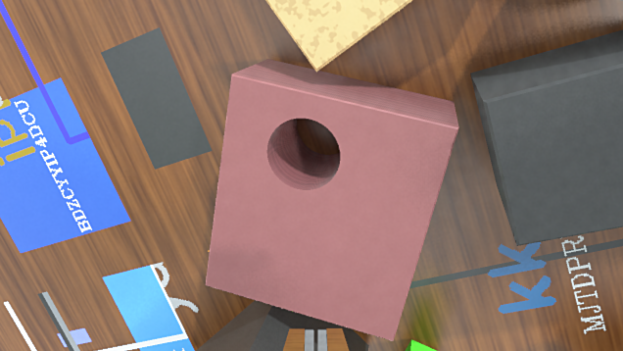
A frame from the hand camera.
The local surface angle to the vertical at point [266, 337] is 0 deg.
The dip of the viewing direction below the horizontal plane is 67 deg.
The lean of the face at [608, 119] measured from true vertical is 90 deg.
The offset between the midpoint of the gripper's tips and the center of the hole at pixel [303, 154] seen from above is 36 mm.
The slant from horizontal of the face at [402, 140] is 0 deg.
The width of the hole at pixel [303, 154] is 25 mm.
